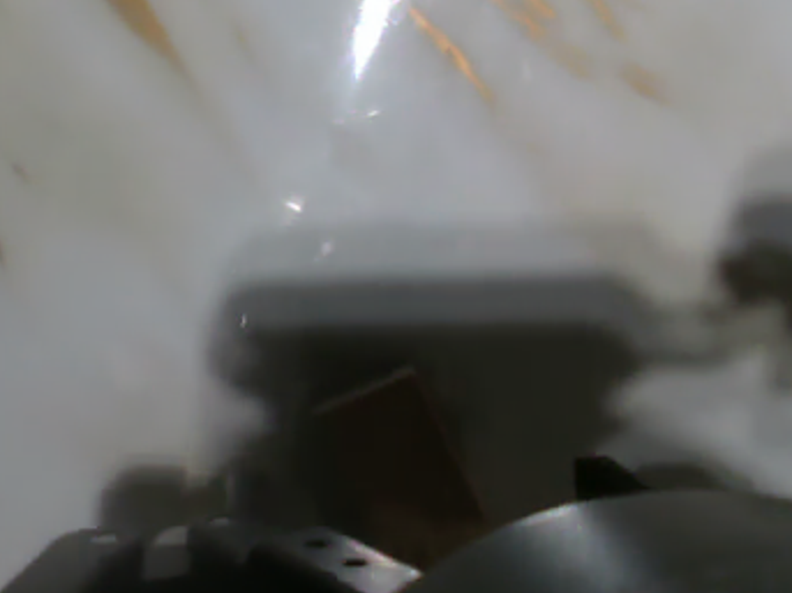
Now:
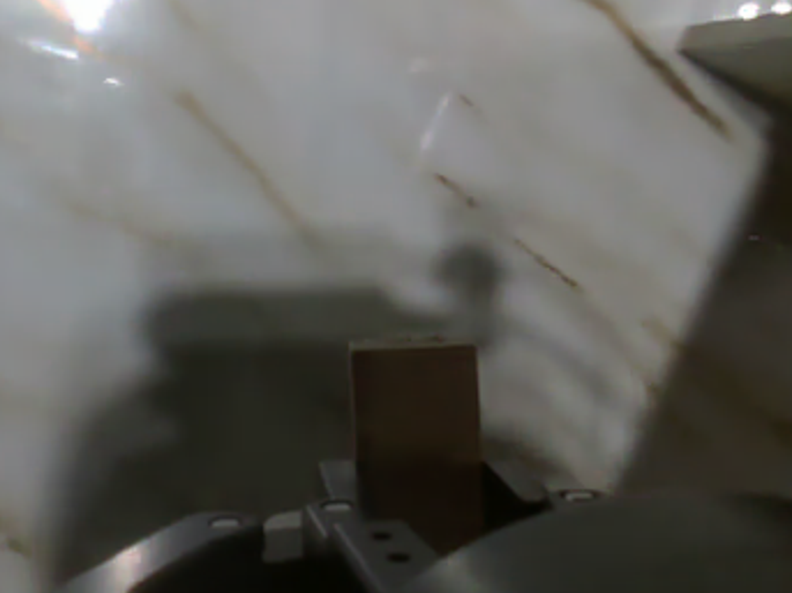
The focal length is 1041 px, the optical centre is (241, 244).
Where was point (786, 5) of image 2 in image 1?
out of view
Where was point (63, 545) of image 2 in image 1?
out of view
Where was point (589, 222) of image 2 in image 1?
out of view
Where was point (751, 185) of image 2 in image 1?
out of view
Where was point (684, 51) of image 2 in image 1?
out of view
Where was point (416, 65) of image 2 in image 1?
out of view
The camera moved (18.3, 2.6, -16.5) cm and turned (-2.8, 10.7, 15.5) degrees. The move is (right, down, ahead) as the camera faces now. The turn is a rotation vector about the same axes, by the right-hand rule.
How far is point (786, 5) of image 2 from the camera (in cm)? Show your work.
Match in image 1: out of view, so can't triangulate
Depth ≈ 44.8 cm
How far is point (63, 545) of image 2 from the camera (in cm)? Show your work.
Match in image 1: out of view, so can't triangulate
Depth ≈ 43.8 cm
